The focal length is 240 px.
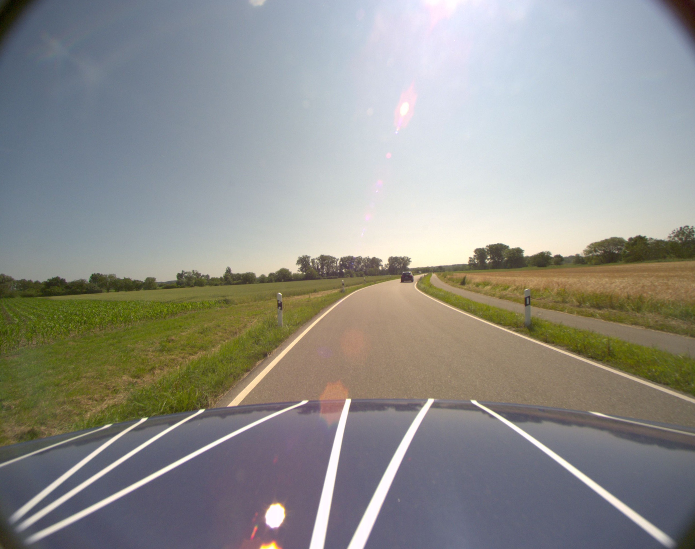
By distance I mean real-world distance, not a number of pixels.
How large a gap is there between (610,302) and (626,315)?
771mm

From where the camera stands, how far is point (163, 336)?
10.4 meters

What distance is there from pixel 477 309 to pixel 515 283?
12.7 m

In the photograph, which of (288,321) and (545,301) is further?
(545,301)

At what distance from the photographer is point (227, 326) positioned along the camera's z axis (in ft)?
38.8

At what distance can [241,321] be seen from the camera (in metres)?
12.7

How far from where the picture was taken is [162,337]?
10078 millimetres

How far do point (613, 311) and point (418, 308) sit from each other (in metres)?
6.84

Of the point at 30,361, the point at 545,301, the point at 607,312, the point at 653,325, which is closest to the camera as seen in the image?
the point at 653,325

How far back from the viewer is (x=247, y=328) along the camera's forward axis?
11.8 m

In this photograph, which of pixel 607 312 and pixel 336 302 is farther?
pixel 336 302

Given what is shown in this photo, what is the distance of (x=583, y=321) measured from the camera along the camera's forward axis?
8637mm

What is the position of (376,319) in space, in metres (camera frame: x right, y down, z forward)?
(1.00, 1.53, 8.93)

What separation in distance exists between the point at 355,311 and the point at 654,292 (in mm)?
12439

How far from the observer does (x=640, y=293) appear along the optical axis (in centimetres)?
1019

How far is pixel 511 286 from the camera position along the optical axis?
17374 mm

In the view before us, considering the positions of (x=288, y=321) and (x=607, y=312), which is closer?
(x=288, y=321)

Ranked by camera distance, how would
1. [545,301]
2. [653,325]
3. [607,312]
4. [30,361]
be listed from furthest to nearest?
[545,301] > [607,312] > [30,361] > [653,325]

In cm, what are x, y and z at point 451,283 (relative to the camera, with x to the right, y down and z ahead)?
(1366, 85, 3240)

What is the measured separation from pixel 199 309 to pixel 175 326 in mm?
5519

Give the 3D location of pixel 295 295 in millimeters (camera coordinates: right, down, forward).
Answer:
(-6275, 2171, 28791)

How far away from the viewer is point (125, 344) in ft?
30.1

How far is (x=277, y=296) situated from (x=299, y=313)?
1627 cm
